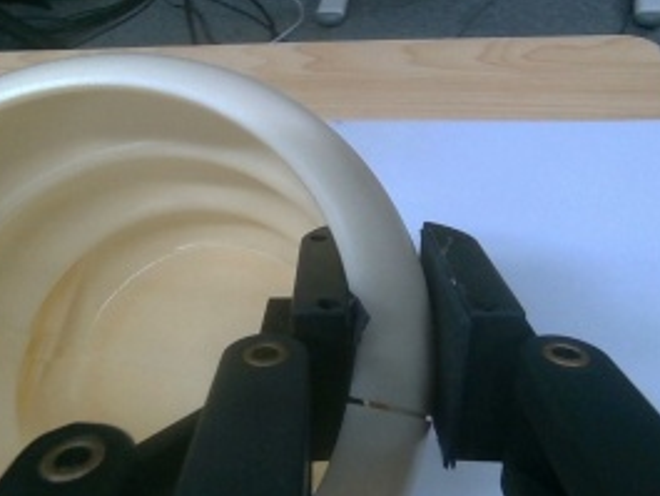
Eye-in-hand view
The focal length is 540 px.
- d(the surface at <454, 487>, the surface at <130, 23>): 1612 millimetres
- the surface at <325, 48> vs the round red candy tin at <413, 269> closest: no round red candy tin in view
